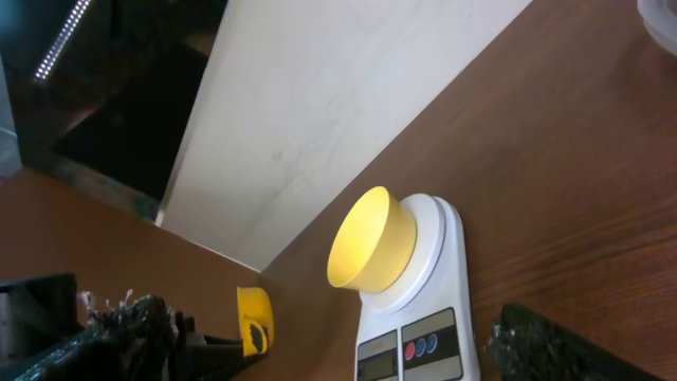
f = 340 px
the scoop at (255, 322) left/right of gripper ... left
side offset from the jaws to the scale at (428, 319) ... 8 centimetres to the right
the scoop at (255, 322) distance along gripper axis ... 16 centimetres
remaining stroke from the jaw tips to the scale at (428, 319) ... 16 centimetres
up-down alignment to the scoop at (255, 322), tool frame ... 17 centimetres down
